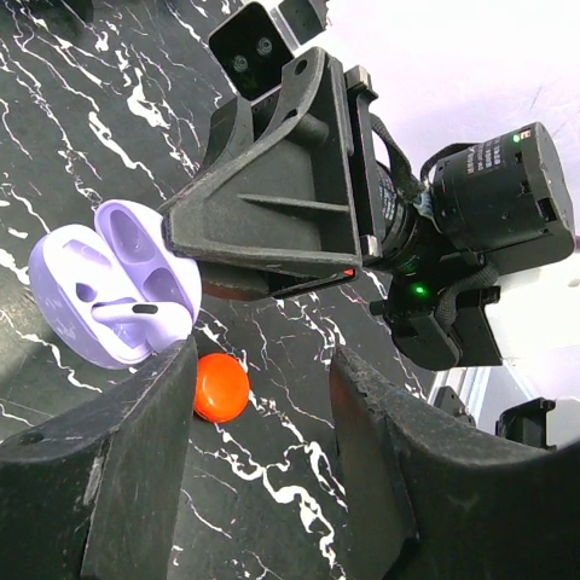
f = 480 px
(1) For this frame, decide whether the end effector is aligned with the purple charging case at [83, 268] to within 42 millimeters.
Solution: no
(2) What is the projected distance from the fingertips to the purple charging case at [83, 268] along the approach direction?
Solution: about 18 millimeters
